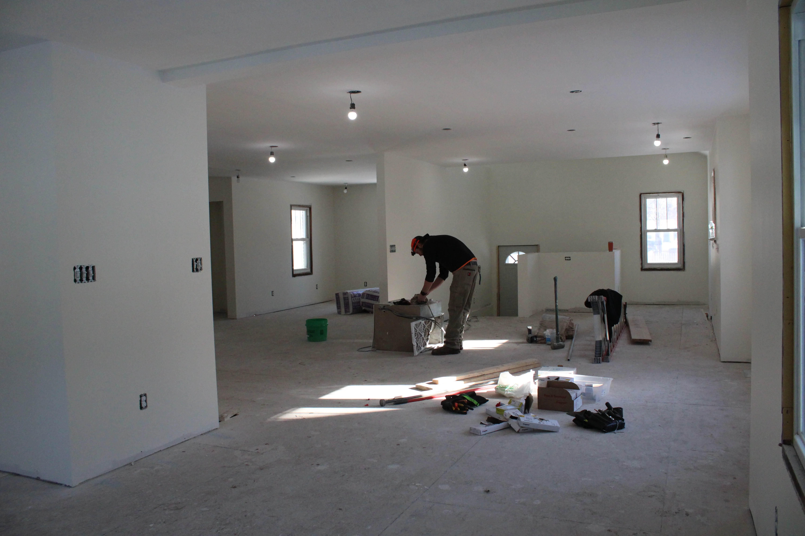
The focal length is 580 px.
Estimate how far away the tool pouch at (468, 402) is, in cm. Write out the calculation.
Opposite edges: (442, 407), (487, 399)
Actual size ≈ 36.8 cm
Apparent size = √((487 − 442)² + (407 − 399)²) = 46 px
Depth = focal length × actual size ÷ apparent size = 580 × 36.8 ÷ 46 = 464.0 cm
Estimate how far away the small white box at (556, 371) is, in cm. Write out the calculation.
Opposite edges: (537, 371), (576, 369)
Actual size ≈ 35.6 cm
Apparent size = √((576 − 537)² + (371 − 369)²) = 39 px
Depth = focal length × actual size ÷ apparent size = 580 × 35.6 ÷ 39 = 529.4 cm
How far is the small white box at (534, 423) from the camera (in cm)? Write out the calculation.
Opposite edges: (509, 420), (559, 426)
Actual size ≈ 34.9 cm
Apparent size = √((559 − 509)² + (426 − 420)²) = 50 px
Depth = focal length × actual size ÷ apparent size = 580 × 34.9 ÷ 50 = 404.8 cm
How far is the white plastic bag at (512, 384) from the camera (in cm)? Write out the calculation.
Opposite edges: (495, 388), (530, 387)
Actual size ≈ 30.3 cm
Apparent size = √((530 − 495)² + (388 − 387)²) = 35 px
Depth = focal length × actual size ÷ apparent size = 580 × 30.3 ÷ 35 = 502.1 cm
